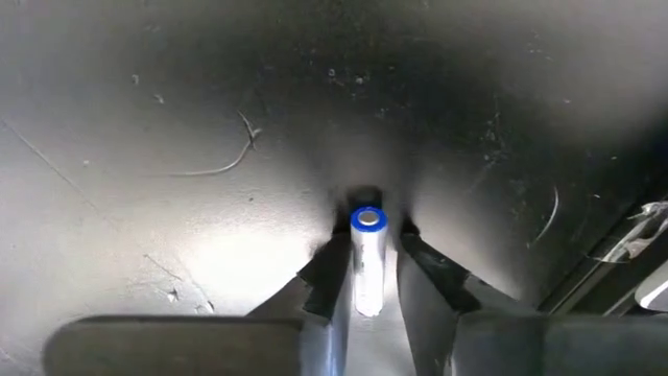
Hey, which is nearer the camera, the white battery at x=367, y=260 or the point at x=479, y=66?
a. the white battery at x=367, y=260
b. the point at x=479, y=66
b

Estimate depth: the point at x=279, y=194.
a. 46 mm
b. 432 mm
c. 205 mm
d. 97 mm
d

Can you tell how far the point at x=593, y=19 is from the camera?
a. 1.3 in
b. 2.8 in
b

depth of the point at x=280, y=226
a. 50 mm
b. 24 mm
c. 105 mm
c

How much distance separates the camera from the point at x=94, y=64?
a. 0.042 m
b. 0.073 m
b

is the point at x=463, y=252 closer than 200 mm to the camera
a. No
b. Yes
b

